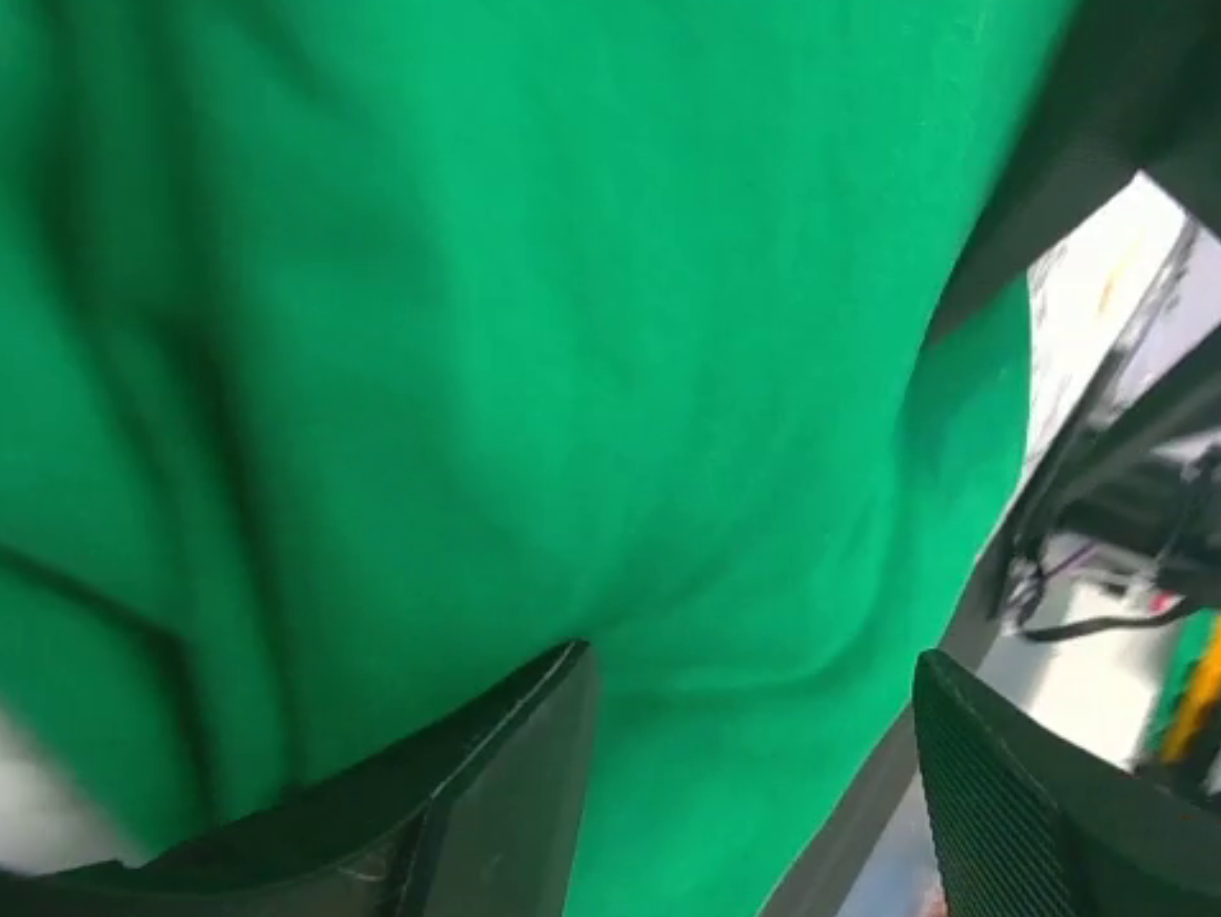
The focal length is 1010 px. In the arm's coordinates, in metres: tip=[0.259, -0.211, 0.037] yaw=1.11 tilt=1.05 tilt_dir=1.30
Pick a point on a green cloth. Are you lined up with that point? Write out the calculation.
Green cloth: at (450, 289)
Where the gripper would land if it went straight down: (649, 623)
Gap right in the picture ≈ -0.025 m
Gap up in the picture ≈ 0.067 m
Picture right, in the arm's axes = (cos(yaw), sin(yaw)) = (cos(1.11), sin(1.11)) = (0.445, 0.896)
Picture up, in the arm's axes = (-sin(yaw), cos(yaw)) = (-0.896, 0.445)
Move = gap right × picture right + gap up × picture up = -0.025 × (0.445, 0.896) + 0.067 × (-0.896, 0.445) = (-0.071, 0.007) m
New position = tip + move = (0.259, -0.211) + (-0.071, 0.007) = (0.188, -0.204) m
Distance to move = √((-0.071)² + 0.007²) = 0.071 m
Lined up (within 0.02 m)? 0.071 ≥ 0.02, so no
